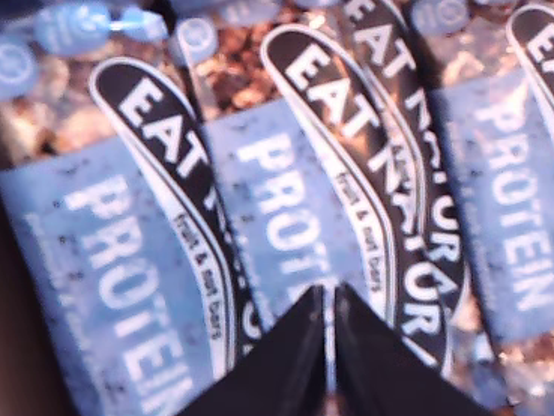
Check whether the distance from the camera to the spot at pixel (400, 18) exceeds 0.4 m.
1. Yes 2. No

2

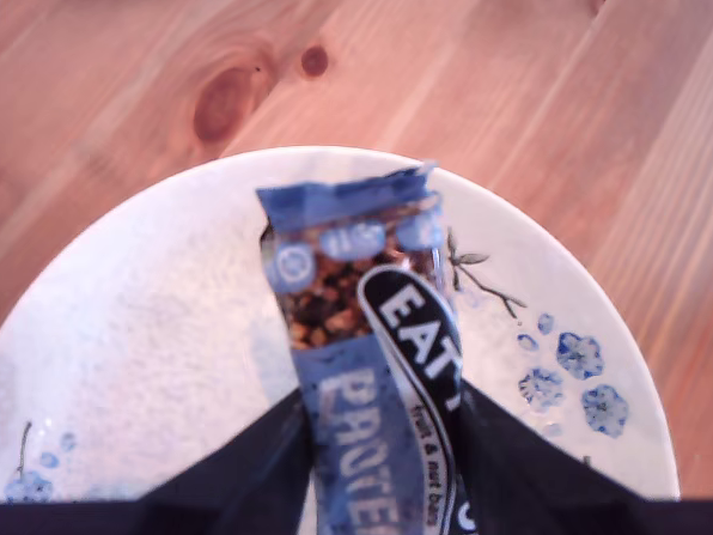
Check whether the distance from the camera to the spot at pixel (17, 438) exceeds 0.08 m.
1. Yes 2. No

1

